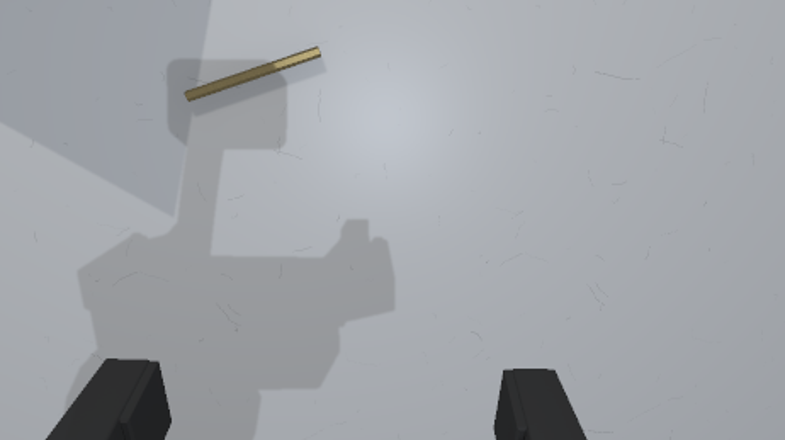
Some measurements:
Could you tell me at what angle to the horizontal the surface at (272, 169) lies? around 0 deg
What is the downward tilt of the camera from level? around 79 deg
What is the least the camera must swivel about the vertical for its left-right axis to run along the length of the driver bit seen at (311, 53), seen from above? around 18 deg
